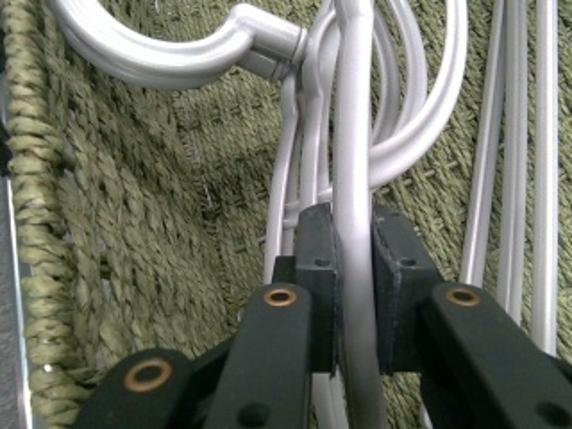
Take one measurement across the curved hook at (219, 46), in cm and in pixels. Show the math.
Physical size ≈ 6.8 cm
Edges: (71, 43), (303, 48)
Size in the image = √((303 − 71)² + (48 − 43)²) = 232 px
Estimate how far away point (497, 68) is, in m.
0.20
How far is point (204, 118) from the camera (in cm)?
21.4
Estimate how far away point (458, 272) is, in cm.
17.7
